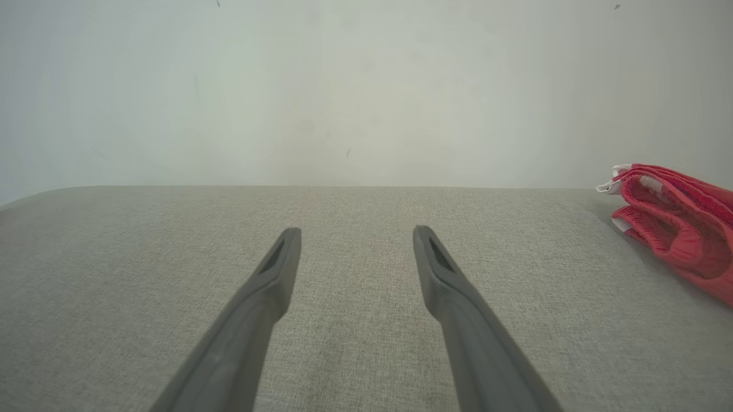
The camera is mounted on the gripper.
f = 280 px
Report the depth value at pixel [389, 162]. No need to be exact.
0.51 meters
How far does pixel [314, 74] sit from pixel [621, 182]? No need to be exact.
0.44 meters
Depth of pixel [244, 173] minus depth of pixel [621, 182]? No need to be exact.
0.33 meters
Is pixel [314, 74] or is pixel [136, 231] the farther one from the camera?
pixel [314, 74]
